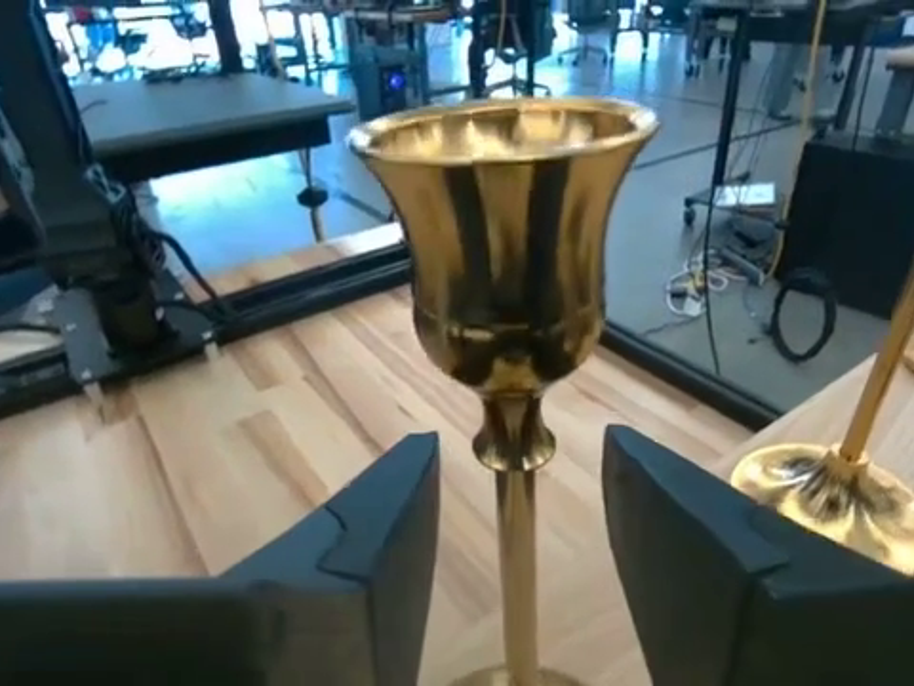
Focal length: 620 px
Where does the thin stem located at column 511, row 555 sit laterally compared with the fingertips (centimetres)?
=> 0.3 cm left
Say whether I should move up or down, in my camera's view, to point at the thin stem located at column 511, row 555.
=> Down
